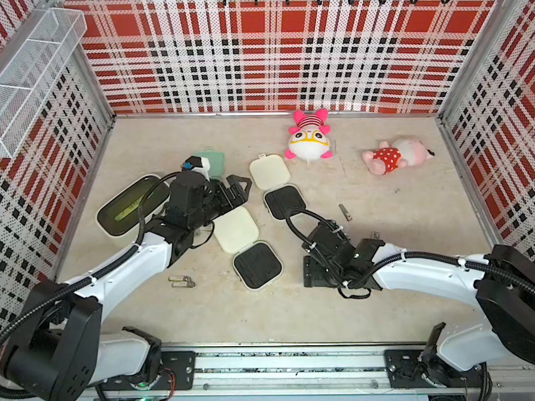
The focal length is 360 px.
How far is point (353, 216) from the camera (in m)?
0.98
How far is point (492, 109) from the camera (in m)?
1.03
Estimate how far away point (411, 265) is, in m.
0.55
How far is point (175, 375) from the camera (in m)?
0.74
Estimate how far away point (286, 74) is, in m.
1.16
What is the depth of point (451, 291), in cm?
50.0
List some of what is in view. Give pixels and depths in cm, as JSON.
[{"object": "pink strawberry plush toy", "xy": [386, 160], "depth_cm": 103.1}, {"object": "pink owl plush toy", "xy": [309, 139], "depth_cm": 106.8}, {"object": "aluminium base rail", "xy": [203, 388], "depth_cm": 73.2}]
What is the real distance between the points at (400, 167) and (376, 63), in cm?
34.5
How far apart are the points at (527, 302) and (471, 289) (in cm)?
7.9
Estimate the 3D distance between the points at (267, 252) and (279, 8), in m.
0.66
